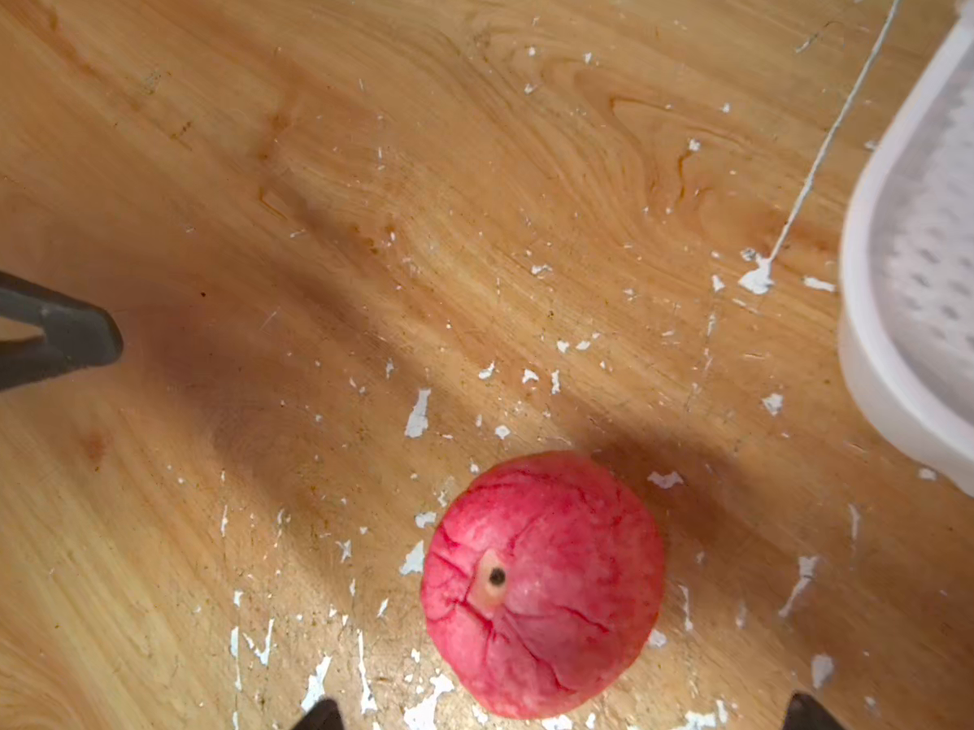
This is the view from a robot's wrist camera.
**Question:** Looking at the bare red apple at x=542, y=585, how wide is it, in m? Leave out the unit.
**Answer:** 0.065

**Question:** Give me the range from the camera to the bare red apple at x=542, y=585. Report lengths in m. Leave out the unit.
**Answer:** 0.136

